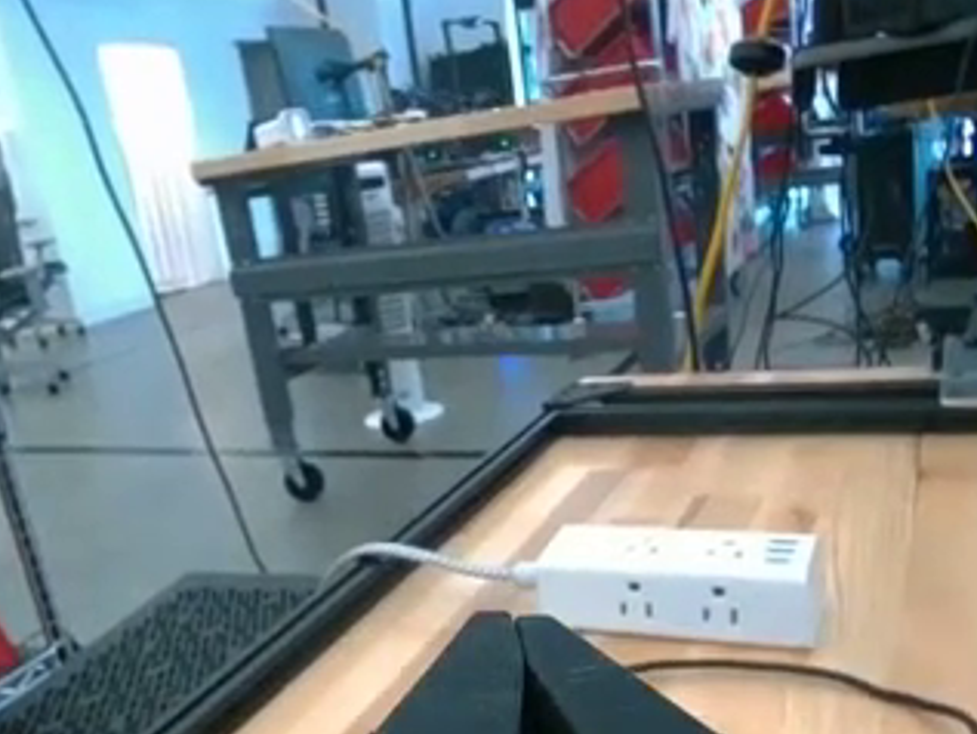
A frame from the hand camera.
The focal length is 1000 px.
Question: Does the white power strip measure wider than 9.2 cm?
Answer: no

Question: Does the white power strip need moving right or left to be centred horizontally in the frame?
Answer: left

